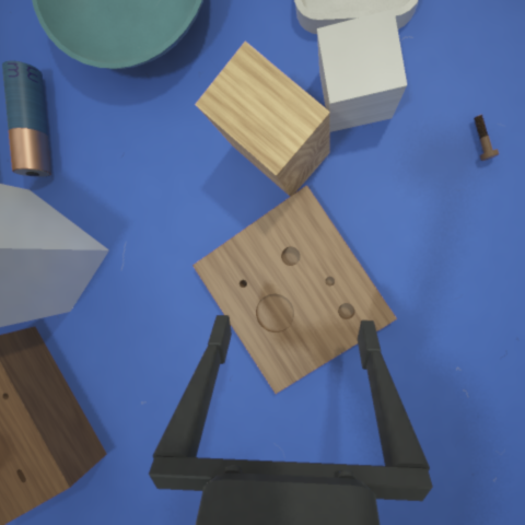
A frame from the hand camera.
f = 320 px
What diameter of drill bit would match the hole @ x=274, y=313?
Approximately 2.4 cm
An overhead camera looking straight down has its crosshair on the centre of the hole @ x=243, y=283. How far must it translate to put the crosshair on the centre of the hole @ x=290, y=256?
Approximately 3.5 cm
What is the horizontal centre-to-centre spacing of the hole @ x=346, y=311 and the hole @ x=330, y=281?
Approximately 2.1 cm
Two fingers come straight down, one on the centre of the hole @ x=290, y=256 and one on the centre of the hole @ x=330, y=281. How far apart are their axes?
Approximately 2.9 cm
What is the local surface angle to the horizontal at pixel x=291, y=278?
Approximately 0°
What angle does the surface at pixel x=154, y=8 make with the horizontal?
Approximately 0°
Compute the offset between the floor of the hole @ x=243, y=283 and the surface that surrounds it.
Approximately 0.8 cm
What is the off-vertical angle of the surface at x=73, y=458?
Approximately 0°
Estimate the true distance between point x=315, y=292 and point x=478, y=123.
Approximately 13.8 cm
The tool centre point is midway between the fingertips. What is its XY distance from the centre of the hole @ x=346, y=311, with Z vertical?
Approximately 2.7 cm
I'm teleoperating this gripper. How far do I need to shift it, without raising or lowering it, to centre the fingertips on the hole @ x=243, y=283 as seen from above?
Approximately 4.1 cm
